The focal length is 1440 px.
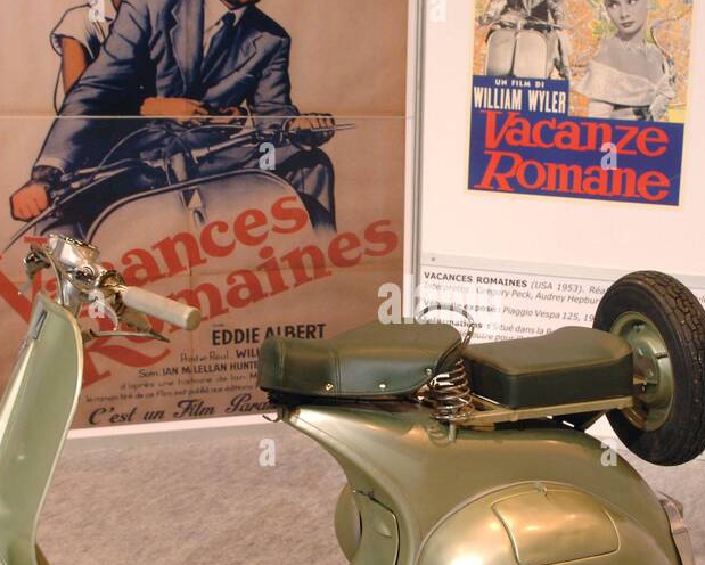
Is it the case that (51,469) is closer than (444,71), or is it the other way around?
(51,469)

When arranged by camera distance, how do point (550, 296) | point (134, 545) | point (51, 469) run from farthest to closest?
point (550, 296) → point (134, 545) → point (51, 469)

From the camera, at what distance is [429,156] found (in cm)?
470

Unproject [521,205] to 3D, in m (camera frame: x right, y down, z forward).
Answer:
(0.54, -0.24, 4.58)

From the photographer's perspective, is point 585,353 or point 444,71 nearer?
point 585,353

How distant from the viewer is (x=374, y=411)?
8.89 feet

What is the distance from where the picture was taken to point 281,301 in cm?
477

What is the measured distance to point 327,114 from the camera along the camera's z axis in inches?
186

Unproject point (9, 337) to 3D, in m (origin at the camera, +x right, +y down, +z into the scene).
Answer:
(-1.07, 0.17, 4.56)

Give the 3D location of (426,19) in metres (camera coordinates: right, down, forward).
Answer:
(0.24, -0.84, 4.66)

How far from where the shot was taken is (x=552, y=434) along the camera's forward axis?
283 cm

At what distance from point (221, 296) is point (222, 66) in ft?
2.40

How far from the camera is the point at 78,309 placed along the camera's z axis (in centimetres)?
252

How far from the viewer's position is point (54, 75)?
445 cm

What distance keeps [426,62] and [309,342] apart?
2.15 metres

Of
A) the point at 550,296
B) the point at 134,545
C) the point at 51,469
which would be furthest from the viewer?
the point at 550,296

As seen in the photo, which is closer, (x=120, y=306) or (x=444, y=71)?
(x=120, y=306)

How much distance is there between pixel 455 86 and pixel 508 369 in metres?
2.04

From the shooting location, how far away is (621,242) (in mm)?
4486

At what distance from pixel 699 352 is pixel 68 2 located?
2.44 metres

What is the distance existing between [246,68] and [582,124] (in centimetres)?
107

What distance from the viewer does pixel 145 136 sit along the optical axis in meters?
4.55

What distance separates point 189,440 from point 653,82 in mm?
1880
